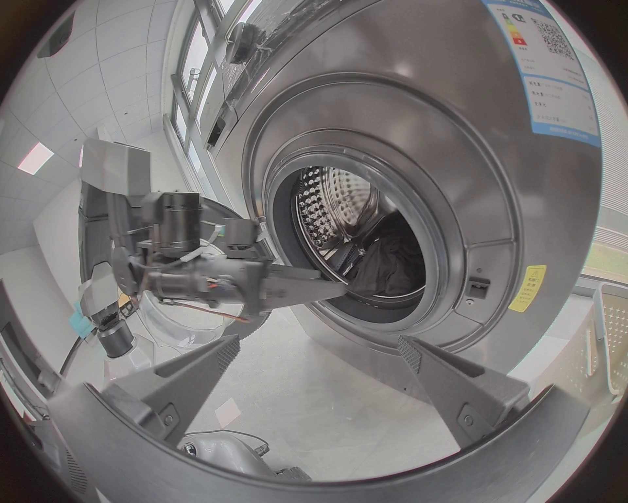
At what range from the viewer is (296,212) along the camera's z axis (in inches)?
14.86

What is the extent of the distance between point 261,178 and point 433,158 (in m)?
0.25

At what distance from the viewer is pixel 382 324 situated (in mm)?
270

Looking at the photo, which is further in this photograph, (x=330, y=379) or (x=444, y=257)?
(x=330, y=379)

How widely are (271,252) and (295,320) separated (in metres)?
0.51

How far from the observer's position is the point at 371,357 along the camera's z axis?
1.193 ft

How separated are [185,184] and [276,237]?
12.924ft

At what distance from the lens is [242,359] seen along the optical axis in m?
0.67

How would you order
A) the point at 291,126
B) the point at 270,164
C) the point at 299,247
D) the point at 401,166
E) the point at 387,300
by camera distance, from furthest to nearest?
the point at 299,247 → the point at 387,300 → the point at 270,164 → the point at 291,126 → the point at 401,166

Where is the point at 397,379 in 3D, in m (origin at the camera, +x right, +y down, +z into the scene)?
(0.211, 0.324, 0.340)

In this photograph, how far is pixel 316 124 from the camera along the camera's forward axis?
0.15m

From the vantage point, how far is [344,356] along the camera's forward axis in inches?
20.00

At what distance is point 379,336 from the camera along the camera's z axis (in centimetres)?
29.4

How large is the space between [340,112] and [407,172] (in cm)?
7.9

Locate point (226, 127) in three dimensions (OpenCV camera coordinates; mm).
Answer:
(-153, -215, 236)

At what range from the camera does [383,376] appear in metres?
0.39

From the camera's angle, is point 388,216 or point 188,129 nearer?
point 388,216

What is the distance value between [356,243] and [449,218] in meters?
0.49

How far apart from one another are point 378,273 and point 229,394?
0.74m

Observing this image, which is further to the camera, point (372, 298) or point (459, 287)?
point (372, 298)

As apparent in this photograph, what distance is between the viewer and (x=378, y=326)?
0.908 ft

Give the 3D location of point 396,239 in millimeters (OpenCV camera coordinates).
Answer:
(189, -27, 370)

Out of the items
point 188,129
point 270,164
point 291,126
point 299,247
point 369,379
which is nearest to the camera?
point 291,126
